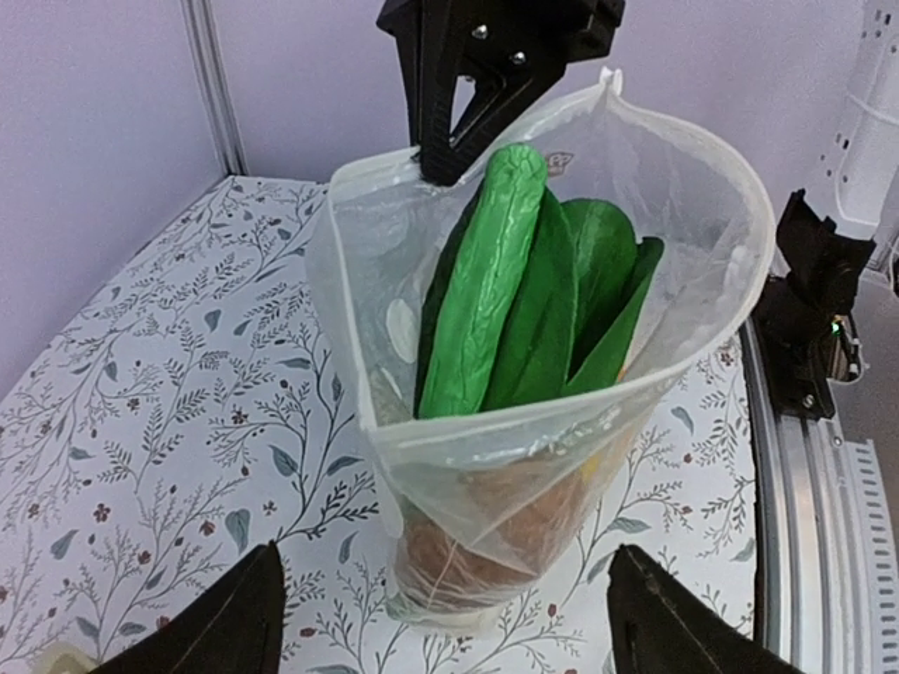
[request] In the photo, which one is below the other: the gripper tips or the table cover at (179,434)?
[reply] the gripper tips
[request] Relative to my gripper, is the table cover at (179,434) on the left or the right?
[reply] left
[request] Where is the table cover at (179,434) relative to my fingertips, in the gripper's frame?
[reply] 219 mm left, 138 mm down, 212 mm forward
